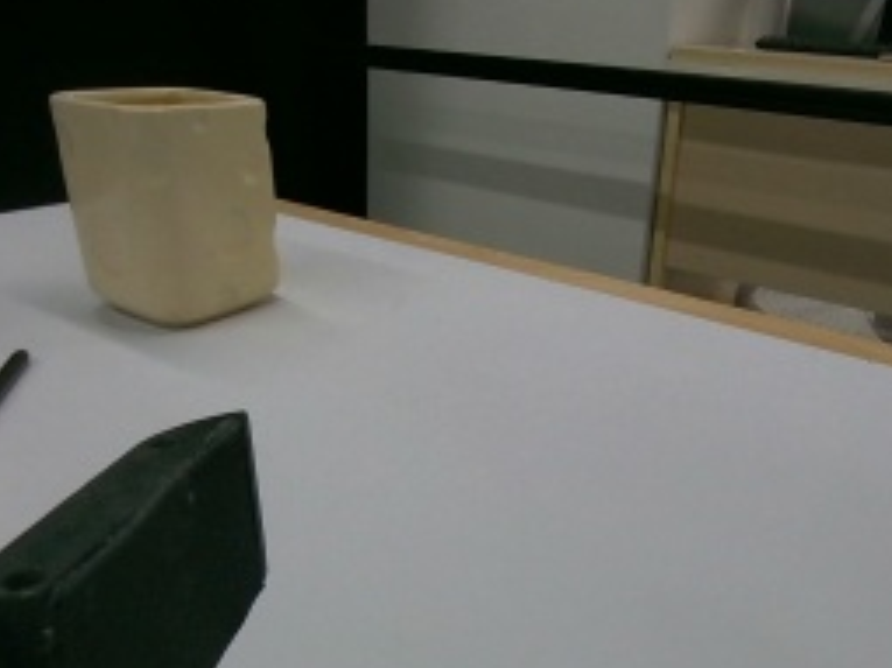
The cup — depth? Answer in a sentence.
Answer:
The cup appears at a camera distance of 13.9 inches.
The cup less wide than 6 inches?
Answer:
yes
